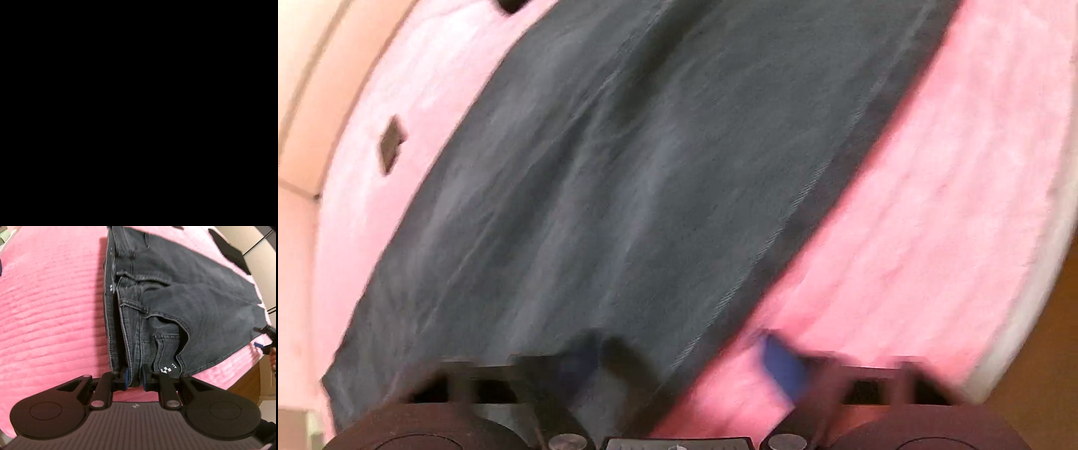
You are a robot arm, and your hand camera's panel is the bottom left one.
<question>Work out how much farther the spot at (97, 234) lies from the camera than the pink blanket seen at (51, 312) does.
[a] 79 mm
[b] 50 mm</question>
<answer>a</answer>
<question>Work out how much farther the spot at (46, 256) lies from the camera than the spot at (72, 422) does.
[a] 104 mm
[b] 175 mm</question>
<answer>b</answer>
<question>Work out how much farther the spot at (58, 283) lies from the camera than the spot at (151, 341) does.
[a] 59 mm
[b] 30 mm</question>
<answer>b</answer>
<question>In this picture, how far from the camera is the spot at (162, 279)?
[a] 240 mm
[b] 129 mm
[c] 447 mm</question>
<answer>a</answer>
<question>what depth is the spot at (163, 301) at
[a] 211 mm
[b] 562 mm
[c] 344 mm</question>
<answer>a</answer>
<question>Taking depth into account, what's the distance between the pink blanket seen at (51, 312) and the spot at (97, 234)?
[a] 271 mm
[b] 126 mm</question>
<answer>a</answer>
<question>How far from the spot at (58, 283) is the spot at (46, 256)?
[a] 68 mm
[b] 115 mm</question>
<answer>b</answer>
